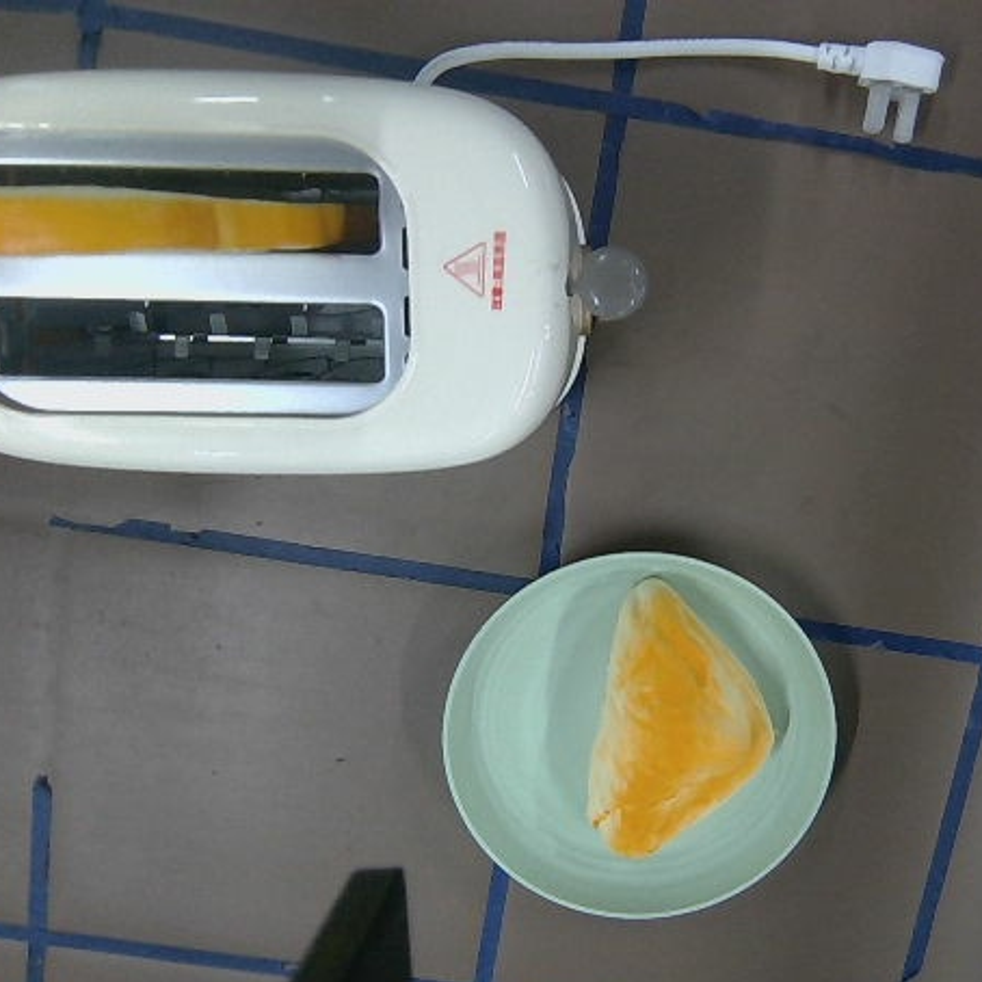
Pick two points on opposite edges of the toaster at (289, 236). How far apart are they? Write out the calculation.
Physical span ≈ 12.5 cm
Opposite edges: (289, 74), (289, 472)
Span in pixels = 472 − 74 = 398 px
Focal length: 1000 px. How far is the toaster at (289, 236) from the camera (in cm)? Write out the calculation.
Depth = focal length × physical span / span in pixels = 1000 × 12.5 / 398 = 31.4 cm
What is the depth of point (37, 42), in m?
0.452
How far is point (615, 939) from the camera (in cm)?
54.8
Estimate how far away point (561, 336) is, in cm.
33.3
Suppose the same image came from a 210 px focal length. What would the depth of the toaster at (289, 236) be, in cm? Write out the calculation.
Depth = focal length × physical span / span in pixels = 210 × 12.5 / 398 = 6.6 cm
